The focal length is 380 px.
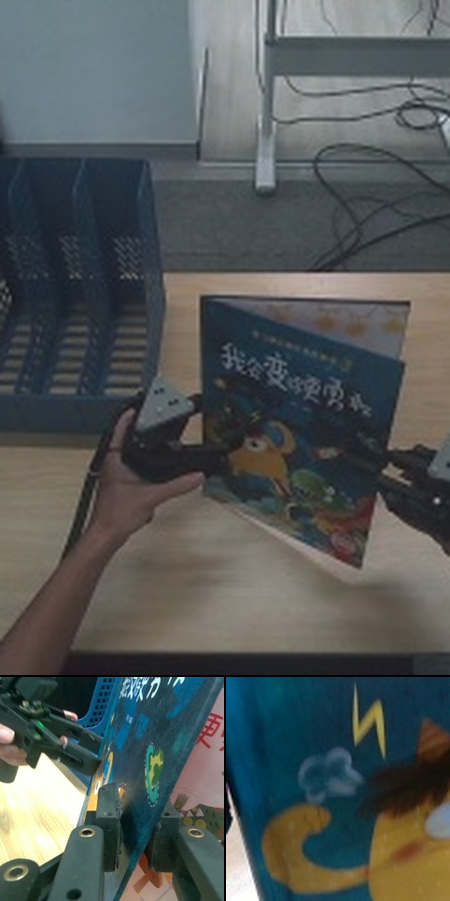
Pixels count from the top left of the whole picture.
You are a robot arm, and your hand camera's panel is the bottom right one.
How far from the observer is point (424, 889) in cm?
11.8

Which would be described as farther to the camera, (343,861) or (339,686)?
(343,861)

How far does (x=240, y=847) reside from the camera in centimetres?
23.9

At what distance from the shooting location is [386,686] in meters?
0.084

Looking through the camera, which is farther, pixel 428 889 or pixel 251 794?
pixel 428 889

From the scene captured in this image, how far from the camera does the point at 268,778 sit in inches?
3.39

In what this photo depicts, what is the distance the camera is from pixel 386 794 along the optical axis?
3.86 inches

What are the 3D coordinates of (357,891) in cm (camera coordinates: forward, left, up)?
(11.0, -0.5, -2.9)

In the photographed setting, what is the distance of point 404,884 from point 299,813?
0.042m

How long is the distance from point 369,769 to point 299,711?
0.024 meters

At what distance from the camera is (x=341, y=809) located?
0.315 ft

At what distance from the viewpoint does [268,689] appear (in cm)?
7.7

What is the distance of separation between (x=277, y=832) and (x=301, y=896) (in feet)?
0.075

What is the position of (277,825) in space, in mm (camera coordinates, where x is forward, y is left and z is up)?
(93, 15, -9)

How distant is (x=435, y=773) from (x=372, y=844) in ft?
0.083

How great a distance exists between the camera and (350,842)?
102mm
